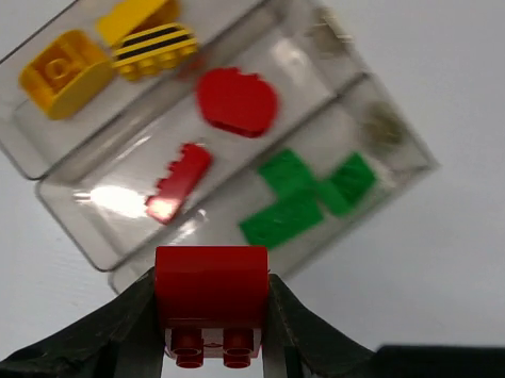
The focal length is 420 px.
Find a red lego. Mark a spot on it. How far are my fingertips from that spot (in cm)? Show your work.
Where the fingertips would meet: at (214, 280), depth ≈ 14.9 cm
Red lego: at (237, 101), depth ≈ 30.6 cm
Forward = object depth - fingertip depth = 30.6 - 14.9 = 15.7 cm
Right of the fingertips ≈ 1.0 cm
Down from the fingertips ≈ -11.3 cm
Total distance = sqrt(forward^2 + right^2 + down^2) = sqrt(15.7^2 + 1.0^2 + (-11.3)^2) = 19.4 cm
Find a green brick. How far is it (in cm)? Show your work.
Position in the image: (293, 214)
Edge pixels: (246, 239), (317, 203)
Apparent span = sqrt((317 - 246)^2 + (239 - 203)^2) = 80 px
Actual span ≈ 6.3 cm
Distance = focal length * actual span / apparent span = 420 * 6.3 / 80 = 33.1 cm
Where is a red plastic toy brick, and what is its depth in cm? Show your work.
Position in the image: (186, 170)
Edge pixels: (153, 218), (202, 146)
Apparent span = sqrt((202 - 153)^2 + (218 - 146)^2) = 87 px
Actual span ≈ 6.4 cm
Distance = focal length * actual span / apparent span = 420 * 6.4 / 87 = 30.9 cm
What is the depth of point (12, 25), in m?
0.334
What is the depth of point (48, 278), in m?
0.347
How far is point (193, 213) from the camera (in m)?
0.345
